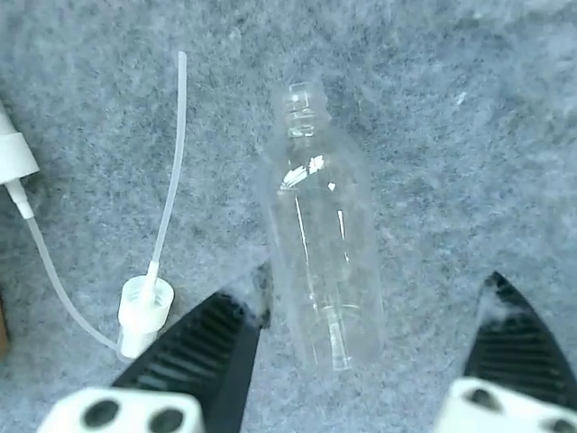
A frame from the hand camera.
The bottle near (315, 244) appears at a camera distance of 18 cm.
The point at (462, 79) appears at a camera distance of 15 cm.
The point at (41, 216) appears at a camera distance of 19 cm.
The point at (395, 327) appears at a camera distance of 20 cm.
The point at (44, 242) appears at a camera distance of 19 cm.
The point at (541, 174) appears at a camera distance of 17 cm.
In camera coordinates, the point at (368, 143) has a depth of 16 cm.
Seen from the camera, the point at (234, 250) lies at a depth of 19 cm.
